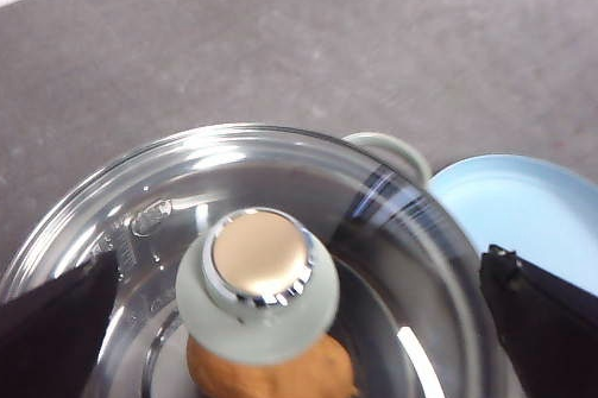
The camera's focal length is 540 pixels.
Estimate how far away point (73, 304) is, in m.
0.11
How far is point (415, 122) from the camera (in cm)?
54.9
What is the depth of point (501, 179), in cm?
49.8
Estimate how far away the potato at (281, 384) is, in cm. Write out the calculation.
Actual size: about 8.4 cm
Edge pixels: (199, 386), (354, 383)
Size in pixels = sqrt((354 - 199)^2 + (386 - 383)^2) = 155 px
Distance = focal length * actual size / size in pixels = 540 * 8.4 / 155 = 29.3 cm
